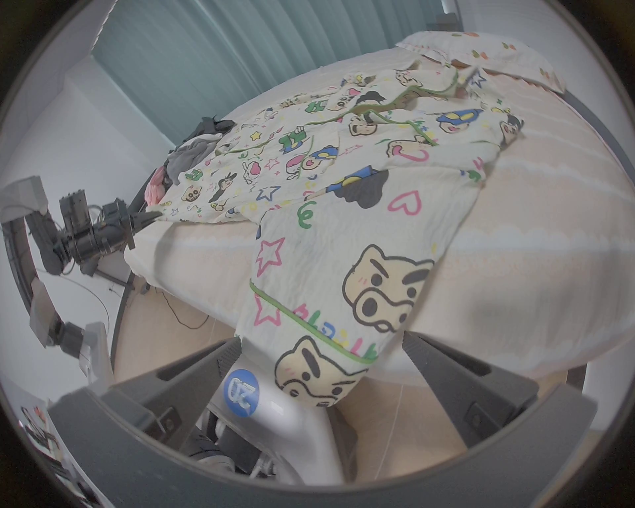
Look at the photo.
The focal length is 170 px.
[request] Give me the depth of point [377, 313]. Give it in centimetres.
[reply] 7.5
[request] Point [460, 336] vs point [299, 142]: is the first one nearer the camera?
[reply] Yes
[request] Can you estimate how far point [448, 337] is from point [376, 297], in centimetres?
[reply] 5.1
[request] what is distance of point [376, 297] to the camera
Give it in centimetres.
[reply] 7.8
[request] How far from the camera would you say point [448, 337] is, in centimetres?
[reply] 7.4
